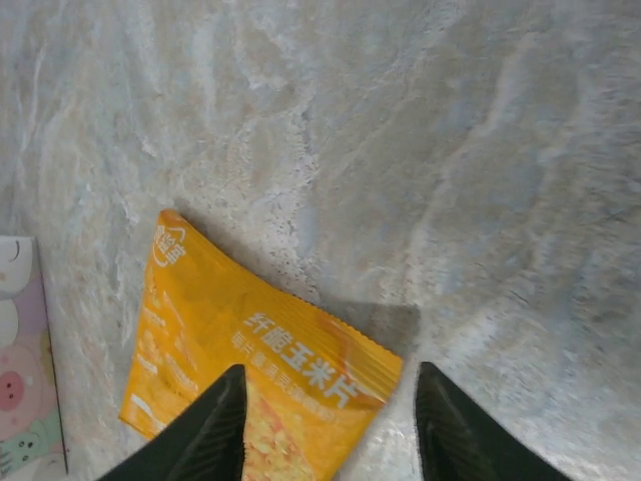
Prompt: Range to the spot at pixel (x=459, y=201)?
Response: 11.4 cm.

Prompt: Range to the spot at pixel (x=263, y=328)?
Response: 14.2 cm.

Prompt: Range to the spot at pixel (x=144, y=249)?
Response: 21.7 cm.

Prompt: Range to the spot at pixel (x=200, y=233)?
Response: 18.6 cm.

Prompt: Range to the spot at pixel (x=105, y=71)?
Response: 21.7 cm.

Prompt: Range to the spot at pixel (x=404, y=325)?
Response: 12.9 cm.

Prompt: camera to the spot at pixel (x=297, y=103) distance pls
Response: About 14.3 cm.

